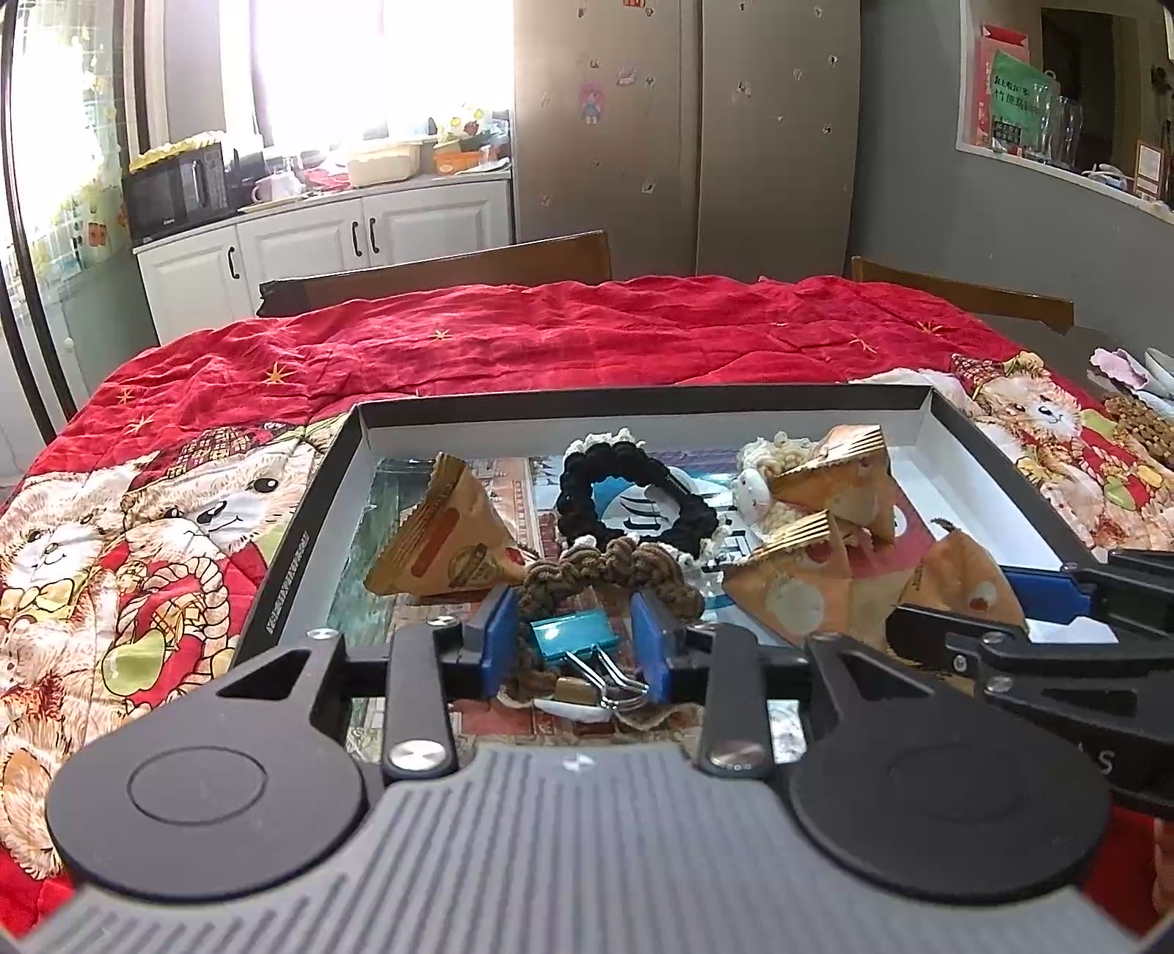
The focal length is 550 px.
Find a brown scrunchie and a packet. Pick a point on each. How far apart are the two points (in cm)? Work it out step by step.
Brown scrunchie: at (629, 564), depth ≈ 17.8 cm
Packet: at (792, 584), depth ≈ 16.4 cm
Offset in the image plane ≈ 5.2 cm
Depth offset = 17.8 - 16.4 = 1.4 cm
Distance = √(offset in the image plane² + depth offset²) = √(5.2² + 1.4²) = 5.4 cm
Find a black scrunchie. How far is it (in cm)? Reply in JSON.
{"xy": [601, 461], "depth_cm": 22.1}
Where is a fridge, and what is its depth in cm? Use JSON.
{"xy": [695, 130], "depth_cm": 112.4}
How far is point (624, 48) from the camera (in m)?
0.989
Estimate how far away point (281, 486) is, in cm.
26.4
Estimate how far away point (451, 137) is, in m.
1.532
